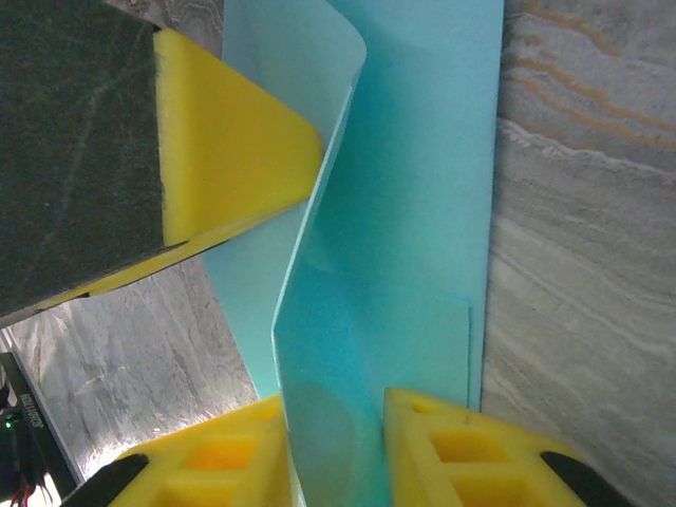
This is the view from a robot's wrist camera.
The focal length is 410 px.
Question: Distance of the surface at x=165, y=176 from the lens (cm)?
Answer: 6.7 centimetres

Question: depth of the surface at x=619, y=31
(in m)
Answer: 0.066 metres

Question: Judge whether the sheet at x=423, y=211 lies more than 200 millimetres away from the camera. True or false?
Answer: false

